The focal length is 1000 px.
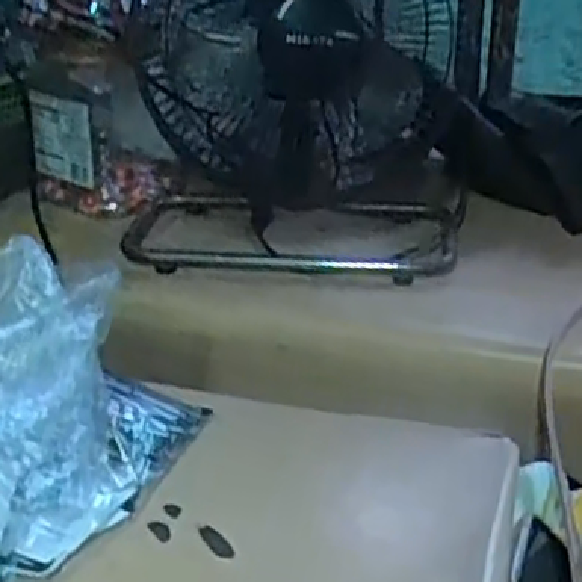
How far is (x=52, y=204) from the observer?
982 mm

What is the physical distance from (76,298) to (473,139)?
1.580 ft

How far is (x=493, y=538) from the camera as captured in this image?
0.504 m

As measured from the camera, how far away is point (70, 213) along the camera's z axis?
97.1 centimetres

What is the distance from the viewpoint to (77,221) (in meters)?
0.961

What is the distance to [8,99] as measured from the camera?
96.8 centimetres

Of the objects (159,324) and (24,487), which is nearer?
(24,487)

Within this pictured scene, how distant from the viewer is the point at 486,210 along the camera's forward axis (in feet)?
3.147

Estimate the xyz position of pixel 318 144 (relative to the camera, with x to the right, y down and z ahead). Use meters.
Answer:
(0.024, -0.128, 0.867)

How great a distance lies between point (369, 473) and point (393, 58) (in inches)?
15.06

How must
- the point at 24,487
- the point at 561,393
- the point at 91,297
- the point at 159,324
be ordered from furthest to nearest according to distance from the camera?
the point at 159,324
the point at 561,393
the point at 91,297
the point at 24,487

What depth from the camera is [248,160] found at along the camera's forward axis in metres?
0.888

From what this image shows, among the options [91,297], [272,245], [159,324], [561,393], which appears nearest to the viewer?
[91,297]

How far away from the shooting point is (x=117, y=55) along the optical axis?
90.1 centimetres

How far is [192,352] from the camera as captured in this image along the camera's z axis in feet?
2.673

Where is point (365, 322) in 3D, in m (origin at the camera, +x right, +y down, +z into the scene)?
(0.059, 0.025, 0.790)

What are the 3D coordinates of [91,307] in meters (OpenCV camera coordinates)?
(-0.106, 0.009, 0.529)

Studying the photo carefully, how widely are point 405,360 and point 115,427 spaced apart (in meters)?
0.293

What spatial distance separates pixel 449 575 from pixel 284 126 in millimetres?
460

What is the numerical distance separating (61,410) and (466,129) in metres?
0.517

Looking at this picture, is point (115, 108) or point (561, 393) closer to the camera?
point (561, 393)

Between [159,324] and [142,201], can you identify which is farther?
[142,201]

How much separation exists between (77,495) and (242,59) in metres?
0.415
